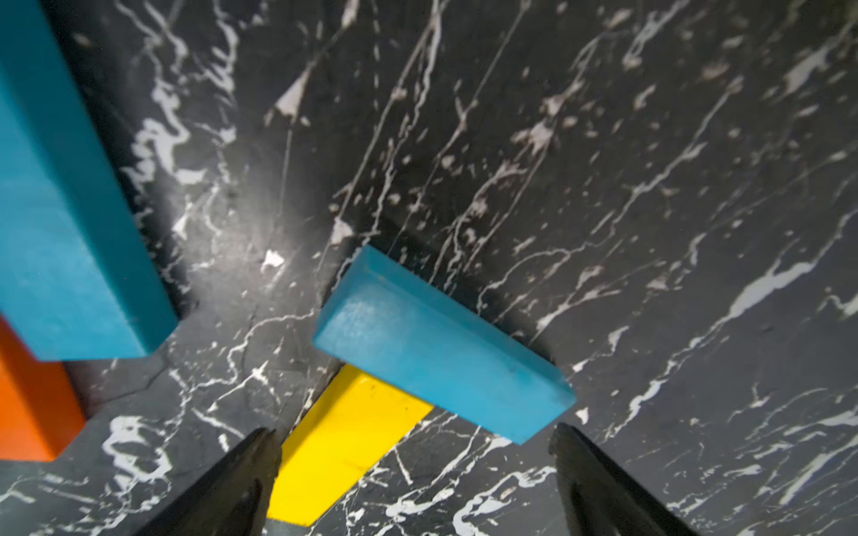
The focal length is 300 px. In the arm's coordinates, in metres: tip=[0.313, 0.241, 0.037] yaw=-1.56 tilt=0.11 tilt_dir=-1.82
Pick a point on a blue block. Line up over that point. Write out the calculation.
Blue block: at (391, 324)
Where the gripper would land: (415, 411)
Error right in the image ≈ -0.007 m
Error up in the image ≈ 0.037 m
Image right, in the arm's axes = (cos(yaw), sin(yaw)) = (cos(-1.56), sin(-1.56)) = (0.011, -1.000)
Image up, in the arm's axes = (-sin(yaw), cos(yaw)) = (1.000, 0.011)
Move = error right * image right + error up * image up = -0.007 * (0.011, -1.000) + 0.037 * (1.000, 0.011) = (0.037, 0.007) m
Target = tip + move = (0.313, 0.241) + (0.037, 0.007) = (0.350, 0.248) m
Distance to move = sqrt(0.037^2 + 0.007^2) = 0.038 m
Already lined up (within 0.02 m)? 0.038 >= 0.02, so no
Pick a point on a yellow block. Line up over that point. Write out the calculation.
Yellow block: at (362, 416)
Where the gripper would land: (415, 411)
Error right in the image ≈ -0.018 m
Error up in the image ≈ -0.001 m
Image right, in the arm's axes = (cos(yaw), sin(yaw)) = (cos(-1.56), sin(-1.56)) = (0.011, -1.000)
Image up, in the arm's axes = (-sin(yaw), cos(yaw)) = (1.000, 0.011)
Move = error right * image right + error up * image up = -0.018 * (0.011, -1.000) + (-0.001) * (1.000, 0.011) = (-0.001, 0.018) m
Target = tip + move = (0.313, 0.241) + (-0.001, 0.018) = (0.312, 0.259) m
Distance to move = sqrt((-0.001)^2 + 0.018^2) = 0.018 m
Already lined up (within 0.02 m)? 0.018 < 0.02, so yes
